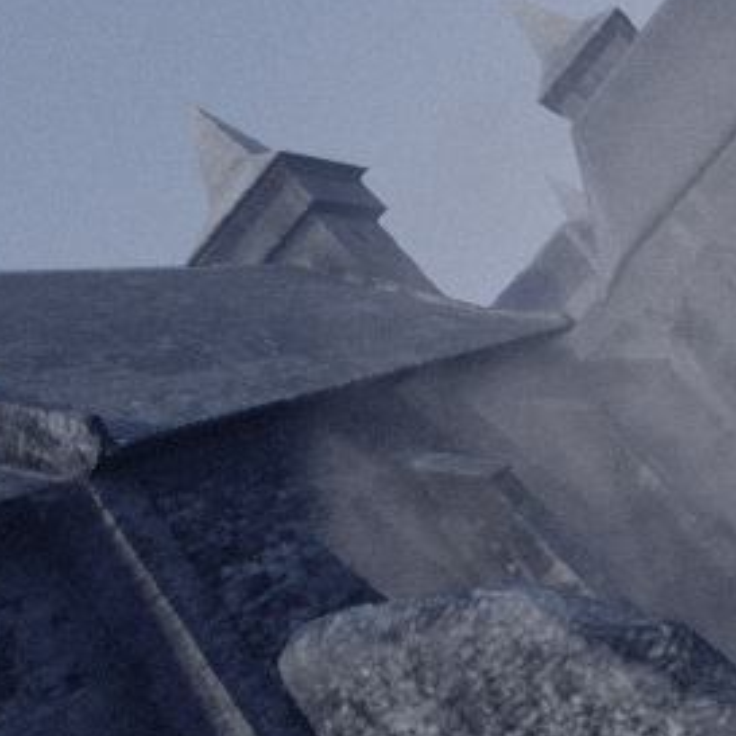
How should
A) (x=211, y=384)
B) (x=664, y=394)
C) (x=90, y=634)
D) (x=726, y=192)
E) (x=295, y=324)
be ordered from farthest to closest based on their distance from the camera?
(x=726, y=192)
(x=664, y=394)
(x=295, y=324)
(x=211, y=384)
(x=90, y=634)

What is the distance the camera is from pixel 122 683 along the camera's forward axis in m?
8.42

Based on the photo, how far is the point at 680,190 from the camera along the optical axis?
68.2ft

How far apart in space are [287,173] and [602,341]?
38.2ft

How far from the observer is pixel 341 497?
10.8 meters

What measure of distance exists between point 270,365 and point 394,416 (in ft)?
6.33

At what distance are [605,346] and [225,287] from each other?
1442 cm

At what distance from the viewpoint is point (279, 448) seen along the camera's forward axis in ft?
35.2

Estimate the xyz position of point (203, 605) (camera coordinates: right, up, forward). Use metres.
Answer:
(-1.39, -1.99, 8.52)

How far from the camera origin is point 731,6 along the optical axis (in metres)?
20.5

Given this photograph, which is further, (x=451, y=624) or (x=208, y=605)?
(x=208, y=605)

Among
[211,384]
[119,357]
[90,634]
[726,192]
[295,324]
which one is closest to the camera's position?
[90,634]

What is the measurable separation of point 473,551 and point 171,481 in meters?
4.01

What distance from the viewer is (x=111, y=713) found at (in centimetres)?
818

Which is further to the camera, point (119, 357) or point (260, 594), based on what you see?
point (119, 357)

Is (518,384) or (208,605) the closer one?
(208,605)

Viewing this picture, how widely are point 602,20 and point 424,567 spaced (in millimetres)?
24330

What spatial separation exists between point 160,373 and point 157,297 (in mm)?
4645

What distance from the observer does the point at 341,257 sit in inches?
875

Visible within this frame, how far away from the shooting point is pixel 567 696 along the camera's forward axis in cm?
682

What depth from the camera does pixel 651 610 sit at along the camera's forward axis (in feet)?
44.1

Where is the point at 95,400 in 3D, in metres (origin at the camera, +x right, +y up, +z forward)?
(-2.97, -0.24, 10.36)

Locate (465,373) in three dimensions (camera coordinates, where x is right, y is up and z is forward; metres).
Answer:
(1.75, -0.01, 15.39)
